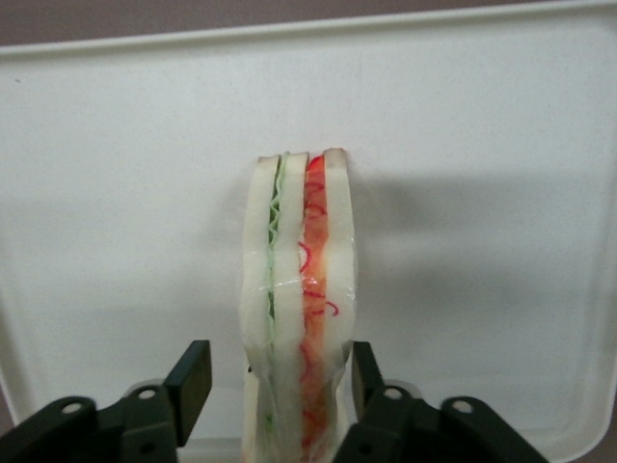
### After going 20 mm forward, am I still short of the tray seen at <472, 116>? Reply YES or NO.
YES

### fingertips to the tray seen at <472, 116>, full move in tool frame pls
Move the gripper 95 mm to the right, 108 mm up and 44 mm forward.

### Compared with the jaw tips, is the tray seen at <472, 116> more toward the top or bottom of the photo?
The tray seen at <472, 116> is closer to the top edge than the jaw tips.

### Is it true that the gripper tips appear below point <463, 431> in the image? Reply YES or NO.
NO.

